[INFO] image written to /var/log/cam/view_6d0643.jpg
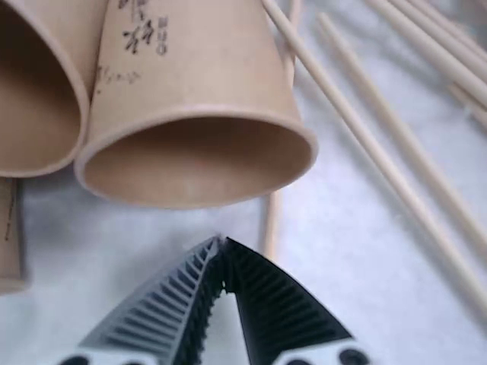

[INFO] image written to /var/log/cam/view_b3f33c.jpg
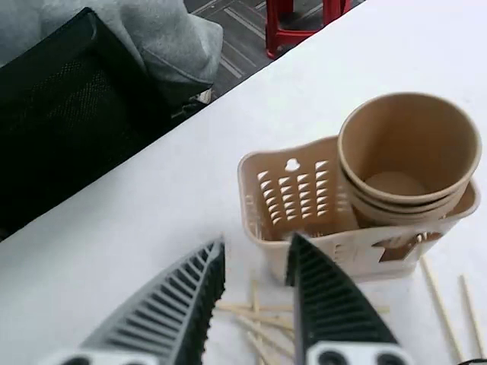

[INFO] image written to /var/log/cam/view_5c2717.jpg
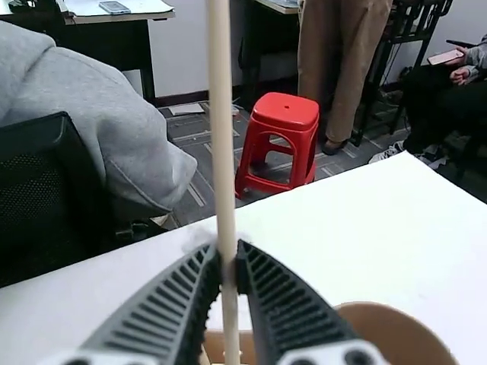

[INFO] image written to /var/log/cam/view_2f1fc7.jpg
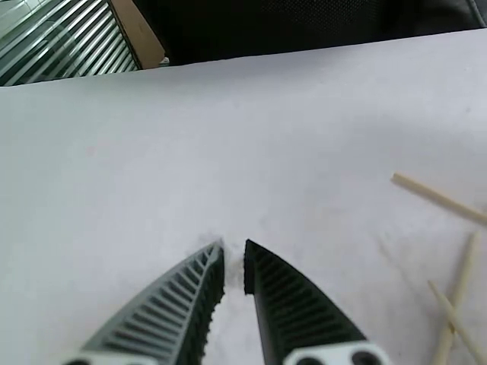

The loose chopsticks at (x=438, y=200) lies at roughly 23 centimeters from the camera.
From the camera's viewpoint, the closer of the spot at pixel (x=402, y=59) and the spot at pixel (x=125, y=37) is the spot at pixel (x=402, y=59).
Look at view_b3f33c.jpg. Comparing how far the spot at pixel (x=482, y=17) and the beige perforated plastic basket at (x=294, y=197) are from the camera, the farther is the spot at pixel (x=482, y=17).
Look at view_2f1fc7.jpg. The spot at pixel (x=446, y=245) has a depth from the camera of 21 centimeters.
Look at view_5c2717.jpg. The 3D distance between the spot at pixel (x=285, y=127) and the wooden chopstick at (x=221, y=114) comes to 125 centimeters.
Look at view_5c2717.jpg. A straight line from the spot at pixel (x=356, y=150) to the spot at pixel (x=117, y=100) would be 169 centimeters long.
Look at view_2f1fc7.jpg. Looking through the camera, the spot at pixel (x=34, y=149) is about 37 centimeters away.
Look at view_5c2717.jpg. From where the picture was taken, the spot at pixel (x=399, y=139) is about 204 centimeters away.
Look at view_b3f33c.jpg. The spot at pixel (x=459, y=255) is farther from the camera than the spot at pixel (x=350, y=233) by 11 centimeters.
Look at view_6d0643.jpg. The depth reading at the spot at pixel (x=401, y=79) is 14 centimeters.
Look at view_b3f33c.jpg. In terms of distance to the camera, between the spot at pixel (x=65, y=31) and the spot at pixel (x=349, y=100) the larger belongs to the spot at pixel (x=349, y=100).
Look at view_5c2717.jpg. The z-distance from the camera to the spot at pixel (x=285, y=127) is 133 centimeters.
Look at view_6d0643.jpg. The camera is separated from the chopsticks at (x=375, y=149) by 14 centimeters.
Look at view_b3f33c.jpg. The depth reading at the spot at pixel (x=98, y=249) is 43 centimeters.
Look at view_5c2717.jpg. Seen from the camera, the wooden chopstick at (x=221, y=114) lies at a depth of 11 centimeters.
